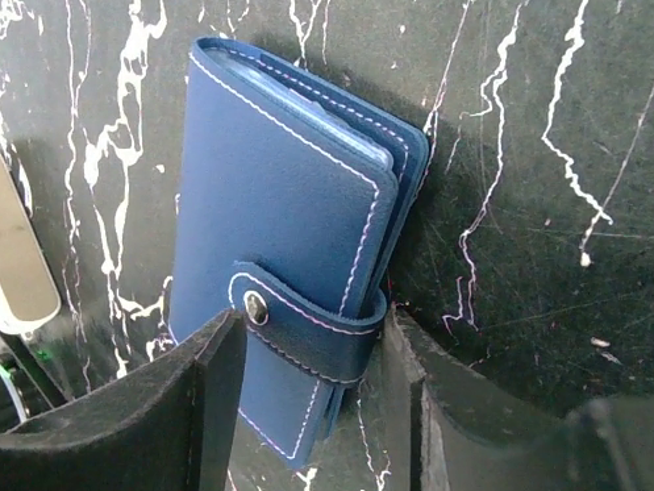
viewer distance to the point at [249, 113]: 0.14m.
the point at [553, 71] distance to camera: 0.11m.
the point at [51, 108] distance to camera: 0.26m.
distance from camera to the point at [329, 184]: 0.13m.
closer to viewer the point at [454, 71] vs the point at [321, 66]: The point at [454, 71].
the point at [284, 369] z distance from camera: 0.16m.
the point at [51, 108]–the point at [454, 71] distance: 0.21m.
